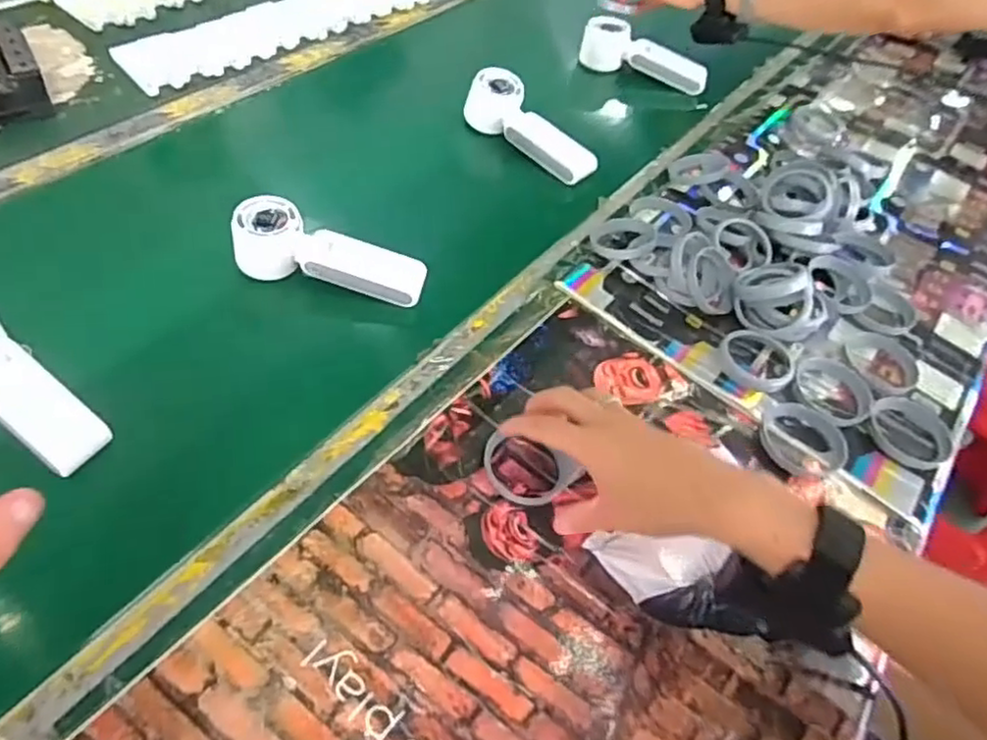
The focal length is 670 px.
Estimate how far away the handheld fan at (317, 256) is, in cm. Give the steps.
Edge pixels: (231, 232), (426, 268)
Real span ≈ 17.1 cm
Apparent span = sqrt((426 - 231)^2 + (268 - 232)^2) = 198 px
Depth = focal length * real span / apparent span = 670 * 17.1 / 198 = 57.9 cm
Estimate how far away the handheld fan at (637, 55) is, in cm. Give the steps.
Edge pixels: (580, 41), (707, 73)
Real span ≈ 17.0 cm
Apparent span = sqrt((707 - 580)^2 + (73 - 41)^2) = 131 px
Depth = focal length * real span / apparent span = 670 * 17.0 / 131 = 86.9 cm
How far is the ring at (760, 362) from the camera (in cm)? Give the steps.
Edge pixels: (719, 361), (793, 361)
Real span ≈ 6.1 cm
Apparent span = 793 - 719 = 74 px
Depth = focal length * real span / apparent span = 670 * 6.1 / 74 = 55.2 cm
